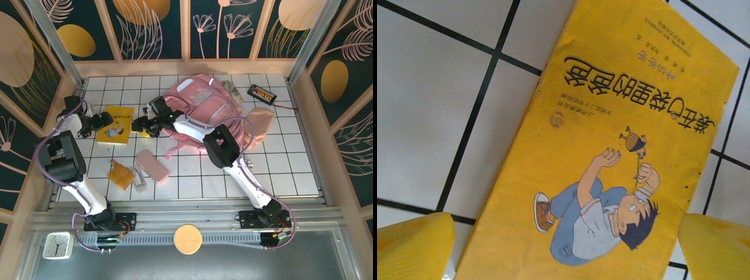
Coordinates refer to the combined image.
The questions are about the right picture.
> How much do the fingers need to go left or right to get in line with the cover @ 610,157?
Right 0.029 meters
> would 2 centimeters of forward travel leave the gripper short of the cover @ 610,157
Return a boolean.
True
